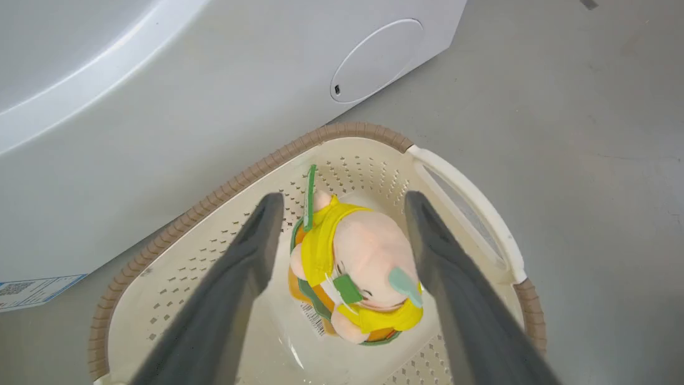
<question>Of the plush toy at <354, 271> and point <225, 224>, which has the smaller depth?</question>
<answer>plush toy at <354, 271></answer>
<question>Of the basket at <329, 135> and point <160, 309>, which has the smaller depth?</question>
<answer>basket at <329, 135></answer>
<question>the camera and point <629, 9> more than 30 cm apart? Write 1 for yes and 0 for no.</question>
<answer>1</answer>
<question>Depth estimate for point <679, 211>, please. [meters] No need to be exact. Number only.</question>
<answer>0.33</answer>
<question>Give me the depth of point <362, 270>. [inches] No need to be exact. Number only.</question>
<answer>9</answer>
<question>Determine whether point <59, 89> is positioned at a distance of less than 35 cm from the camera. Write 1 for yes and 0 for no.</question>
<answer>1</answer>
